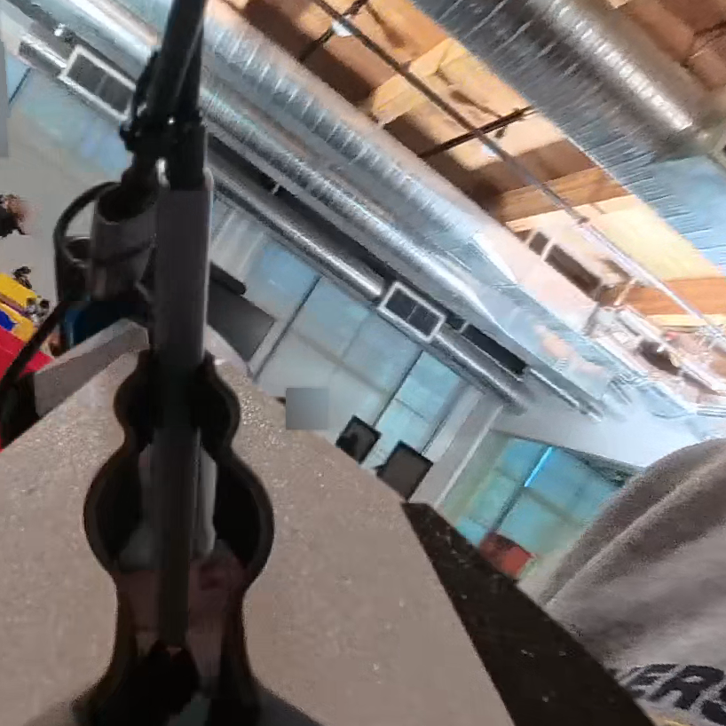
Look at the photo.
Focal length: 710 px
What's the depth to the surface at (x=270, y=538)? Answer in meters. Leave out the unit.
0.088
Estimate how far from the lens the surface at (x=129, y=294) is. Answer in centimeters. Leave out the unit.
17.7
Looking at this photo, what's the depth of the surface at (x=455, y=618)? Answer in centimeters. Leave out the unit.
8.1
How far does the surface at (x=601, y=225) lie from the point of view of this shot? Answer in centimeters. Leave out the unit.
533.2
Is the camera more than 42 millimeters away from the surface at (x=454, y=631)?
Yes.
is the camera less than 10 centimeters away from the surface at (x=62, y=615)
Yes.
